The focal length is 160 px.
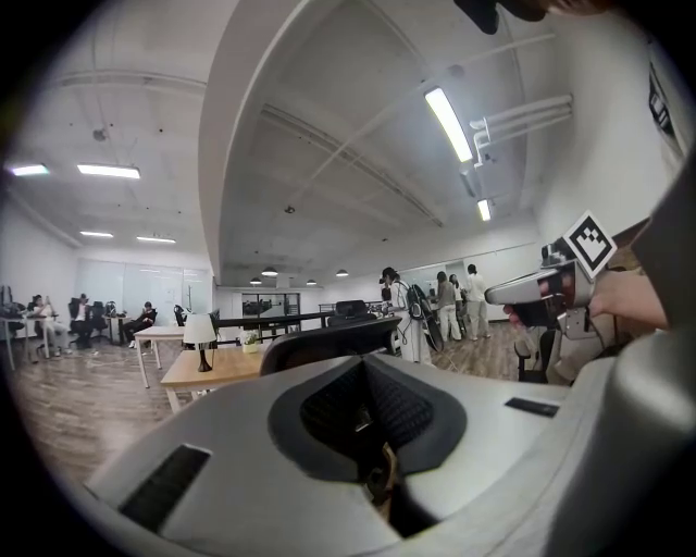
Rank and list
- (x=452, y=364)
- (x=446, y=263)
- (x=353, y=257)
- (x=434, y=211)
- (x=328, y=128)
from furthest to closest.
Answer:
1. (x=353, y=257)
2. (x=446, y=263)
3. (x=434, y=211)
4. (x=452, y=364)
5. (x=328, y=128)

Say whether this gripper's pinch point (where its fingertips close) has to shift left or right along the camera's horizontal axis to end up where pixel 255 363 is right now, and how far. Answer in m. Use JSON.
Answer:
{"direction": "left", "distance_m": 0.709}

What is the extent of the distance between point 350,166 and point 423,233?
3783mm

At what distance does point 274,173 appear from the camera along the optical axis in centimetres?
255.7

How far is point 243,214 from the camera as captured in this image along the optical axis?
358.6cm

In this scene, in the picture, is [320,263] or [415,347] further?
[320,263]

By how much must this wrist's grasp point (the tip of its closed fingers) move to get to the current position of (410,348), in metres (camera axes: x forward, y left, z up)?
(1.758, -0.682, -0.846)

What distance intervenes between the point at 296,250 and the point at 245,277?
2518mm

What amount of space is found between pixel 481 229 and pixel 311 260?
6.436 m

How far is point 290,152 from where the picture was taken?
2.183 m

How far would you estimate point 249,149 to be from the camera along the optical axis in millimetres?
1912

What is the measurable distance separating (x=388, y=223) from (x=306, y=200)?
2.660 m

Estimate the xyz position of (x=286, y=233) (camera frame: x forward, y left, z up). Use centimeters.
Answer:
(493.9, 217.6, 136.5)

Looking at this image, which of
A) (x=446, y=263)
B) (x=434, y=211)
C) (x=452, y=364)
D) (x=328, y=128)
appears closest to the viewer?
(x=328, y=128)

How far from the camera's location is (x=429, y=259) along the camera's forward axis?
531.8 centimetres

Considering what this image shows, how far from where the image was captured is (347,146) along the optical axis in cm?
213.1

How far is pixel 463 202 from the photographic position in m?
3.823

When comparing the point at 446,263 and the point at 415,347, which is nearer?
the point at 415,347

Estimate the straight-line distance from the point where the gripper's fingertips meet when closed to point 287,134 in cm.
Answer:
287.2

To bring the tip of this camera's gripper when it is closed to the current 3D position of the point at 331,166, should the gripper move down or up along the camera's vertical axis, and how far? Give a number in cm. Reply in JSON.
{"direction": "up", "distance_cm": 201.3}

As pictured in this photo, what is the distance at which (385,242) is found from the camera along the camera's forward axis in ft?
20.189

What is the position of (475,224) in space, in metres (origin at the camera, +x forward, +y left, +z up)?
(4.441, -3.886, 1.647)

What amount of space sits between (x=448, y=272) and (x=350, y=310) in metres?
4.681

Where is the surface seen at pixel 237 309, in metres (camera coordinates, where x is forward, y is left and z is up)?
(5.716, 4.702, -1.356)

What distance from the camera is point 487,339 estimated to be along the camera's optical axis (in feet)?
10.039

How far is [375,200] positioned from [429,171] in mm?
1439

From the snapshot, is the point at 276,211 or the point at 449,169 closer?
the point at 449,169
